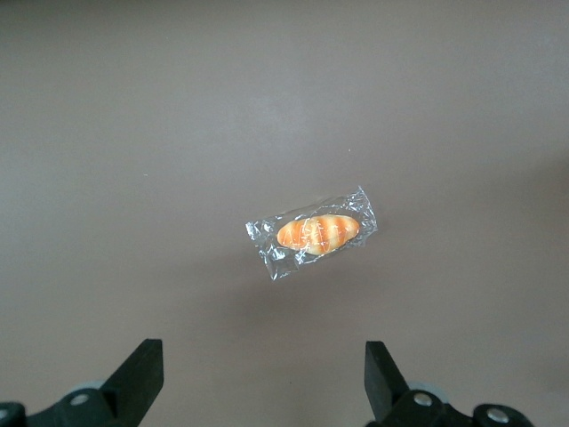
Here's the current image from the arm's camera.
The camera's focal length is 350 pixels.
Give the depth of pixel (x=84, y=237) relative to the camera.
As far as I can tell, pixel (x=84, y=237) is 22.6 inches from the camera.
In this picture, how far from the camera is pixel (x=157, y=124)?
The camera is separated from pixel (x=157, y=124) by 21.7 inches.
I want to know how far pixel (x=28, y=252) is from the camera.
Seen from the camera, pixel (x=28, y=252) lies at a depth of 22.6 inches.
